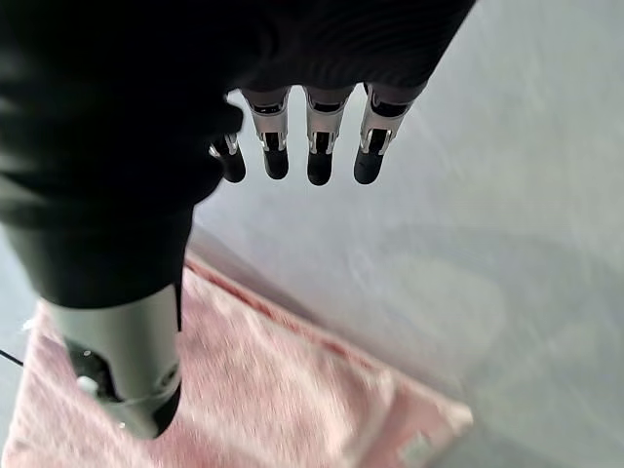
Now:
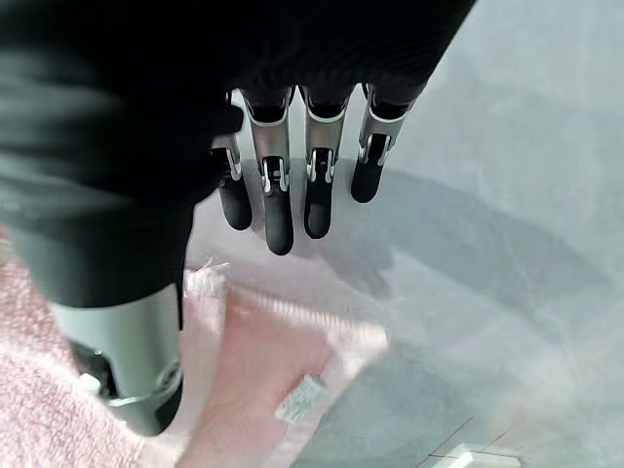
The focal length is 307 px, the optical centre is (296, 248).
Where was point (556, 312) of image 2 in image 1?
[599, 428]
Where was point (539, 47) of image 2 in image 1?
[547, 256]
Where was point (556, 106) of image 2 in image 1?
[566, 287]
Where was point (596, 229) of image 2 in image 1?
[618, 366]
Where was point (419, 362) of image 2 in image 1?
[486, 454]
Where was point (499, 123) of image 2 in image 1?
[527, 293]
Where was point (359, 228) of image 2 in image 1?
[436, 344]
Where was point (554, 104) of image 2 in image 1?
[564, 286]
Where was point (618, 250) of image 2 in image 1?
out of view
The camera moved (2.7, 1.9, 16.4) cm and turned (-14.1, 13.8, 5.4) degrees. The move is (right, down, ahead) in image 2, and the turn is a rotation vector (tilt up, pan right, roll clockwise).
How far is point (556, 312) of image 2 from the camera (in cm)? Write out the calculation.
Same point in image 1: (599, 428)
Lens distortion: too large to triangulate
Depth by eye ~ 25.7 cm
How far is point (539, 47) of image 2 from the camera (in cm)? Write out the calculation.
Same point in image 1: (547, 256)
Lens distortion: small
Corrected for the turn = (547, 256) rotated by (14.1, -13.8, -5.4) degrees = (444, 166)
Shift in y = 166 - 47 = 119 px
Pixels from centre = 166 - 248 = -82 px
Depth = (focal length * move down - pixels from centre * move ahead) / shift = (307 * 1.9 - (-82) * 16.4) / 119 = (583.3 - (-1344.8)) / 119 = 1928.1 / 119 = 16.2 cm
